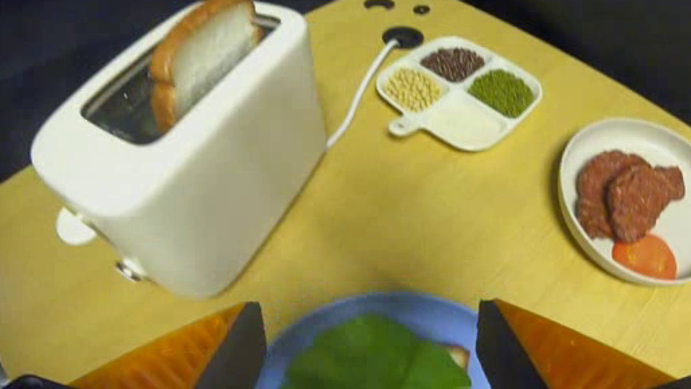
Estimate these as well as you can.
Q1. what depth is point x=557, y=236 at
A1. Roughly 36.0 cm.

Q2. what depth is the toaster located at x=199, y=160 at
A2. Roughly 24.1 cm.

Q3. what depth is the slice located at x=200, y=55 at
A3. Roughly 23.7 cm.

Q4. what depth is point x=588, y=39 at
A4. Roughly 51.1 cm.

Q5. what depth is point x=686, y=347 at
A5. Roughly 27.7 cm.

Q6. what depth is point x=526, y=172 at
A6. Roughly 40.3 cm.

